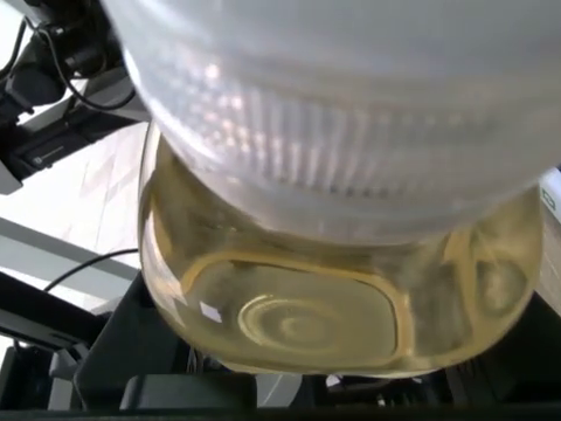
So which is further, the point at (39, 133) or the point at (558, 266)? Answer: The point at (39, 133).
From the camera, how far is the point at (53, 126)? Answer: 17.4 inches.
The point at (552, 291) — depth? Answer: 12.3 inches.
